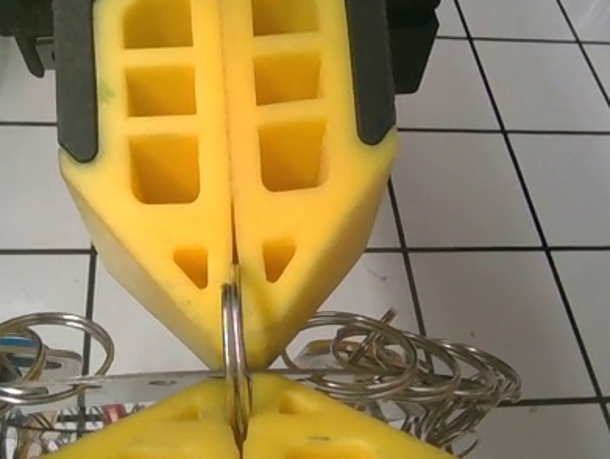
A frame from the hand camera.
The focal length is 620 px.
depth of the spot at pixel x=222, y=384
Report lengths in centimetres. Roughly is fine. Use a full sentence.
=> The depth of the spot at pixel x=222, y=384 is 9 cm.
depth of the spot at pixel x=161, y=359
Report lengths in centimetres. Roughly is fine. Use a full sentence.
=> The depth of the spot at pixel x=161, y=359 is 35 cm.
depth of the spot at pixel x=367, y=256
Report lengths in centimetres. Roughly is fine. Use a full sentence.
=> The depth of the spot at pixel x=367, y=256 is 41 cm.
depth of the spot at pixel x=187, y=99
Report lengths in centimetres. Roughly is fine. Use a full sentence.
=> The depth of the spot at pixel x=187, y=99 is 9 cm.
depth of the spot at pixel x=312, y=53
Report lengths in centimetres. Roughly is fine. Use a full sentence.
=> The depth of the spot at pixel x=312, y=53 is 9 cm.
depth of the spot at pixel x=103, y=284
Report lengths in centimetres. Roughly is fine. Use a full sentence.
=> The depth of the spot at pixel x=103, y=284 is 36 cm.
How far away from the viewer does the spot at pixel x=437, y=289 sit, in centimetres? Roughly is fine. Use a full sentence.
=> The range from the camera to the spot at pixel x=437, y=289 is 41 cm.
